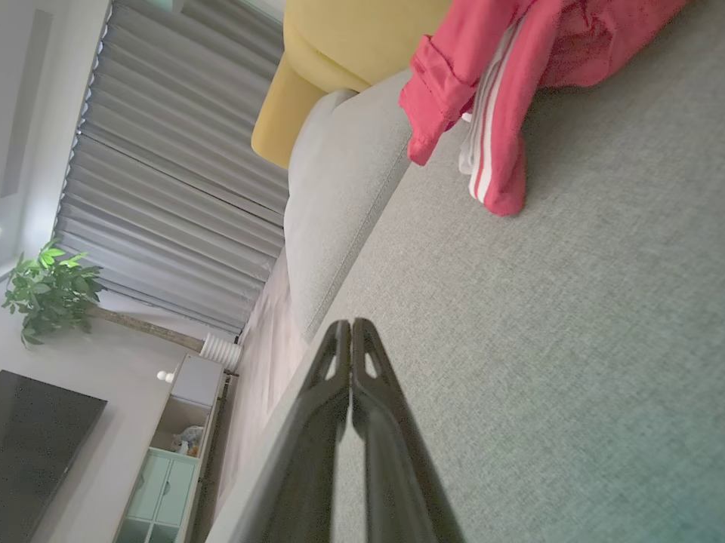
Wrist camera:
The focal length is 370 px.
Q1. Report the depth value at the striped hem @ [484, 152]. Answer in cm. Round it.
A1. 21 cm

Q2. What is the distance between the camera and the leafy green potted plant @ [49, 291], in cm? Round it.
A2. 272 cm

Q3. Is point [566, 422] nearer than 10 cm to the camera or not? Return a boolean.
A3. false

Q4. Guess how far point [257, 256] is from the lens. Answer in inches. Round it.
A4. 150 in

